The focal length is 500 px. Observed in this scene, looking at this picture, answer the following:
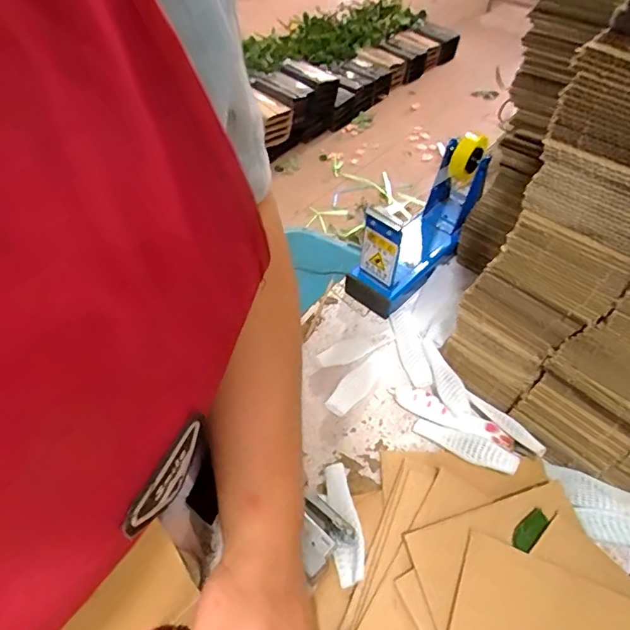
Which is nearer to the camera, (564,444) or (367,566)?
(367,566)

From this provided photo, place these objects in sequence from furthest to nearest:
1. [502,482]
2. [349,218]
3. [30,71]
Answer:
[349,218] → [502,482] → [30,71]

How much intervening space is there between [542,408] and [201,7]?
1.233 feet

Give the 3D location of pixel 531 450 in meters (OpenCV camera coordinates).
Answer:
(0.184, 0.115, 0.425)

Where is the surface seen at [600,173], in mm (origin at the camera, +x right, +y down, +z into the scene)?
(160, -79, 280)

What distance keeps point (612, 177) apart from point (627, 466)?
0.745 ft

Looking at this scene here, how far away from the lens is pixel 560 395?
0.398 m

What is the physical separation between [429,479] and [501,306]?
149 millimetres

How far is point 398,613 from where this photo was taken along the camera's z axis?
33.5 centimetres

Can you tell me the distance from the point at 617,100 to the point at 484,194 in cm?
29.3

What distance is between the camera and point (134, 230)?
0.148 m

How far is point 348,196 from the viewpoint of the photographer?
7.836ft

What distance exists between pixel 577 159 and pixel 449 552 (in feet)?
0.890

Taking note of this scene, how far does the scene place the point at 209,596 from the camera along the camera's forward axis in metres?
0.277

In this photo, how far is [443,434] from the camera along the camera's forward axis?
1.430 feet

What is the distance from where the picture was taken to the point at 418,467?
41.3cm

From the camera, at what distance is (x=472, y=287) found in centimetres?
40.2

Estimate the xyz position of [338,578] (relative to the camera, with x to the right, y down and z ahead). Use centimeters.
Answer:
(1.7, 19.5, 36.9)

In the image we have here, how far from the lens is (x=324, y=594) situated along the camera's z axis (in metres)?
0.366

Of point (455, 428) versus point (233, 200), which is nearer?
point (233, 200)

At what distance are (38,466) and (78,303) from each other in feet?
0.138

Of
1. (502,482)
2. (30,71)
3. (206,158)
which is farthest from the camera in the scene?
(502,482)

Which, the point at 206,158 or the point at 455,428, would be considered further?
the point at 455,428
